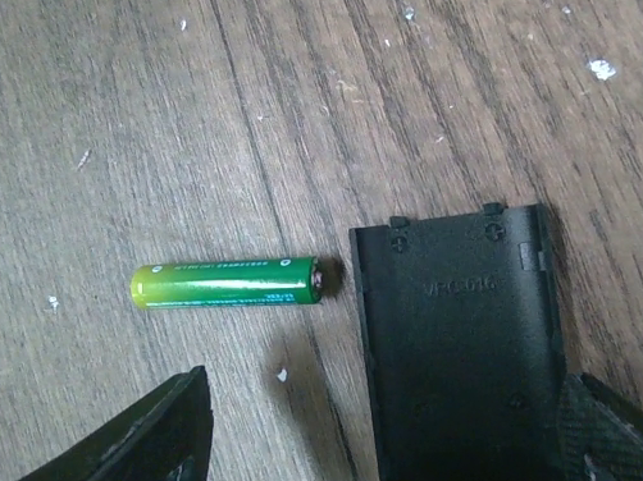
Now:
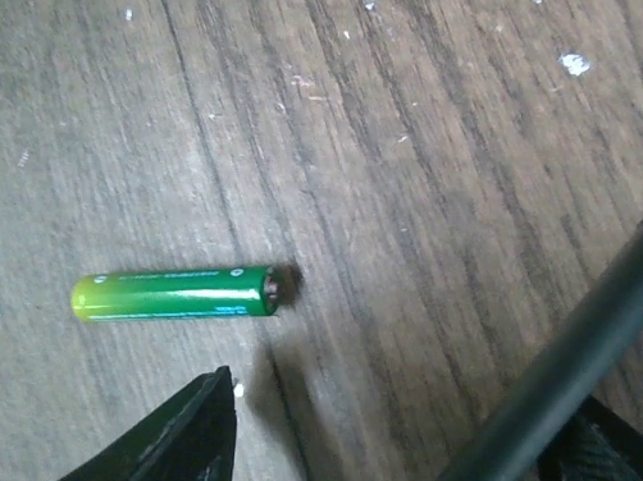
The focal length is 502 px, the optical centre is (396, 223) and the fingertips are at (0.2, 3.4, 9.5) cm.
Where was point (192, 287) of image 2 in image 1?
[243, 276]
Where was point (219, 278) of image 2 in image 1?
[269, 268]
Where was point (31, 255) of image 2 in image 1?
[89, 247]
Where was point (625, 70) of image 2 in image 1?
out of view
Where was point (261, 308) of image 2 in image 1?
[308, 296]
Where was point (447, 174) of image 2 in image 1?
[482, 172]
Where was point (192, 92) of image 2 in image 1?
[242, 96]
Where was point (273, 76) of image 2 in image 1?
[318, 81]
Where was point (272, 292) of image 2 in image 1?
[317, 281]
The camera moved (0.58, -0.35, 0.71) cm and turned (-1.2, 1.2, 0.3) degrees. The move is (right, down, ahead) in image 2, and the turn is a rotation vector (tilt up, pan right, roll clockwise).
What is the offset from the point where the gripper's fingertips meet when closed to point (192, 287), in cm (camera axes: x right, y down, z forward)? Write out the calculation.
Same point in image 1: (243, 276)
Lens distortion: small
Without the rotation = (243, 276) rotated by (1.2, -1.2, -0.3) degrees = (232, 267)
Parallax in x = 232 - 192 = 40 px
Pixels from centre = 232 - 396 = -164 px
Depth = (focal length * move right - pixels from centre * move ahead) / parallax = (502 * 0.58 - (-164) * 0.71) / 40 = (291.16 - (-116.44)) / 40 = 407.6 / 40 = 10.2 cm
Right of the camera = (x - centre x) * depth / focal length = (192 - 396) * 10.2 / 502 = -4.1 cm
Down from the camera = (y - centre y) * depth / focal length = (287 - 223) * 10.2 / 502 = 1.3 cm
From the fingertips = (right, down, depth) - fingertips = (-4.1, 1.3, 10.2) - (0.2, 3.4, 9.5) = (-4.3, -2.1, 0.7) cm
Would the fingertips close on that exact spot? maybe
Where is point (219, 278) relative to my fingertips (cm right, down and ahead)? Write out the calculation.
Same point in image 1: (269, 268)
Lens distortion: small
Without the rotation = (269, 268) rotated by (1.2, -1.2, -0.3) degrees = (258, 258)
Parallax in x = 258 - 219 = 39 px
Pixels from centre = 258 - 396 = -138 px
Depth = (focal length * move right - pixels from centre * move ahead) / parallax = (502 * 0.58 - (-138) * 0.71) / 39 = (291.16 - (-97.98)) / 39 = 389.14 / 39 = 10.0 cm
Right of the camera = (x - centre x) * depth / focal length = (219 - 396) * 10.0 / 502 = -3.5 cm
Down from the camera = (y - centre y) * depth / focal length = (278 - 223) * 10.0 / 502 = 1.1 cm
From the fingertips = (right, down, depth) - fingertips = (-3.5, 1.1, 10.0) - (0.2, 3.4, 9.5) = (-3.7, -2.3, 0.5) cm
Would the fingertips close on that exact spot? no
